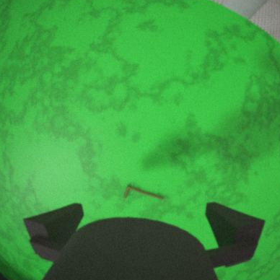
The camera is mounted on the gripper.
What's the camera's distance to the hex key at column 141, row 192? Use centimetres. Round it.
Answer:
About 16 cm.
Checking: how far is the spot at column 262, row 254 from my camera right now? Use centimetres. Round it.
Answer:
About 16 cm.
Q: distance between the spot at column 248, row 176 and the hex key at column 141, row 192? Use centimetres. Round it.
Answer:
About 13 cm.
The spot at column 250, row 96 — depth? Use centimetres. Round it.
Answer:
About 14 cm.
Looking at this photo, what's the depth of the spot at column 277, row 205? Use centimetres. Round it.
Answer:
About 15 cm.
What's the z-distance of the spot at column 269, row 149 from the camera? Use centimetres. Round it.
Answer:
About 14 cm.
